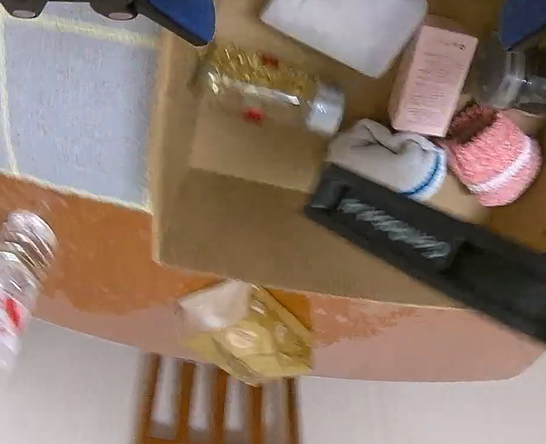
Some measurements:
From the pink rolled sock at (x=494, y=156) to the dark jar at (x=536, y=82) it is 71 mm.
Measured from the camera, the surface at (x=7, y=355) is 324 mm away.
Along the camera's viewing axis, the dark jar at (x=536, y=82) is 233 mm out.
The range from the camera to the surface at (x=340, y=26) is 231 mm.
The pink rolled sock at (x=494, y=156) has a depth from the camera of 291 mm.
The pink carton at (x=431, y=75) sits 259 mm from the camera.
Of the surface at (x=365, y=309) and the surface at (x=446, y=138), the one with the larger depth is the surface at (x=365, y=309).
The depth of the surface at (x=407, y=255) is 109 mm.
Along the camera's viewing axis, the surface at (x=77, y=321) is 545 mm out.
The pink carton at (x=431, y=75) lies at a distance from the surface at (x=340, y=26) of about 73 mm.
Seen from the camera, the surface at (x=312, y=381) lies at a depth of 1128 mm.
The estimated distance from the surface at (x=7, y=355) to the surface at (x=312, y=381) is 919 mm.
